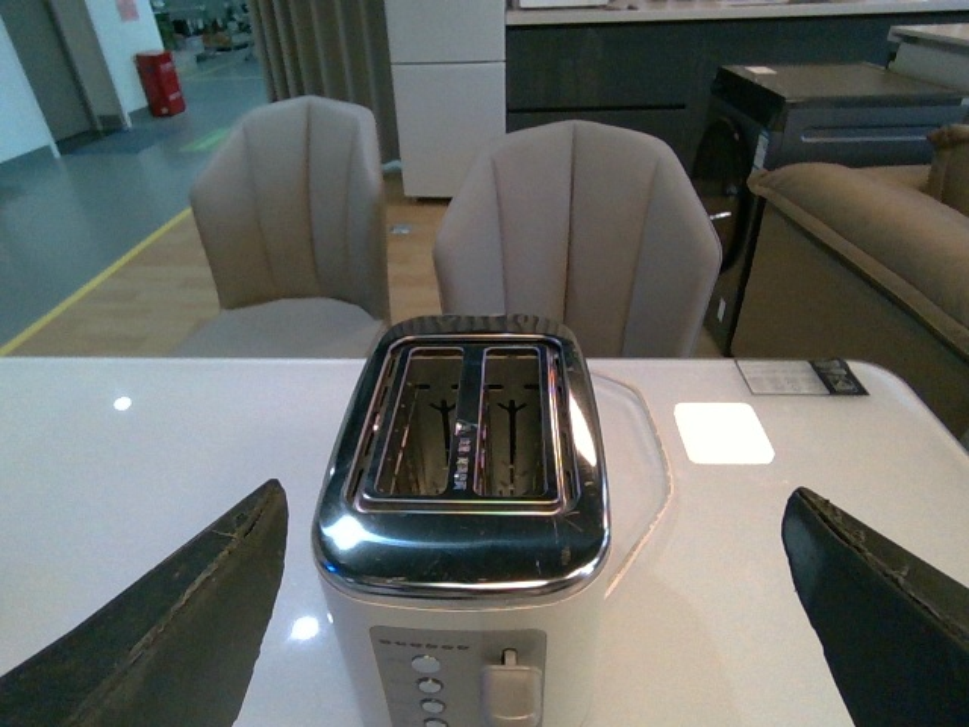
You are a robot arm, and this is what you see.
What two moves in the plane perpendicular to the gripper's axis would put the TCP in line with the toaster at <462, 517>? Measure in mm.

Left: 19 mm, down: 139 mm.

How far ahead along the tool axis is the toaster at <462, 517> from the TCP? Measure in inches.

Around 5.6 in.

